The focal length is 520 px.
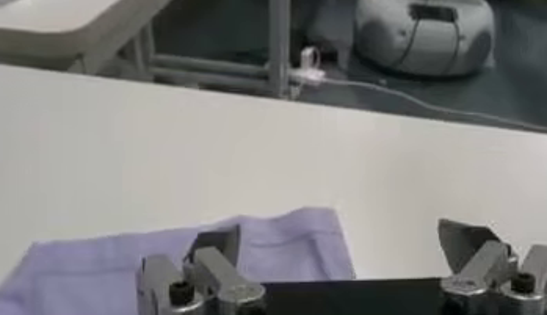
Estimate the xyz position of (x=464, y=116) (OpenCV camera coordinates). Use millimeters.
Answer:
(693, -148, 1806)

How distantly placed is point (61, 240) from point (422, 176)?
0.205 meters

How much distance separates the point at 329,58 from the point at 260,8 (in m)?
0.654

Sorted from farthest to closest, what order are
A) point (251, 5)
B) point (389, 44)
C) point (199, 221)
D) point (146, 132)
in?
point (251, 5), point (389, 44), point (146, 132), point (199, 221)

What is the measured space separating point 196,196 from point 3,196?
10.1 cm

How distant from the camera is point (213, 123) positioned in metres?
0.361

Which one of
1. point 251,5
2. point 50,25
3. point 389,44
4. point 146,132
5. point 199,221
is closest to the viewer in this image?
point 199,221

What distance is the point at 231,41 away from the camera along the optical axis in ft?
7.602

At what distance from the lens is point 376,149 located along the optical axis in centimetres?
34.0

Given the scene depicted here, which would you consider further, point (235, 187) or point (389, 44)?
point (389, 44)

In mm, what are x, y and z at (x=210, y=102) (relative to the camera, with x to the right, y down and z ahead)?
(-43, -39, 380)

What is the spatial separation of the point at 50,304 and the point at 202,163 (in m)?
0.114

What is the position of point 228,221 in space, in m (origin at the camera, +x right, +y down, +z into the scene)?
(-0.023, 0.035, 0.288)

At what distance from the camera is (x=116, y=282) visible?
0.257m

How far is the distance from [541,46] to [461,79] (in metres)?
0.603

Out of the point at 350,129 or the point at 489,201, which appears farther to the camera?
the point at 350,129

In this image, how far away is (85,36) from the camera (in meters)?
0.482

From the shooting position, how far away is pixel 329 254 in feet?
0.880

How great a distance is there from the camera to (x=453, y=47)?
186.8 cm

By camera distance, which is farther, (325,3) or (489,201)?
(325,3)

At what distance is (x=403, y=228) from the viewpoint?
11.12 inches

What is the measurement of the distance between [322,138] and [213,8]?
94.06 inches

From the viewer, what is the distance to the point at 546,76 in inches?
81.78
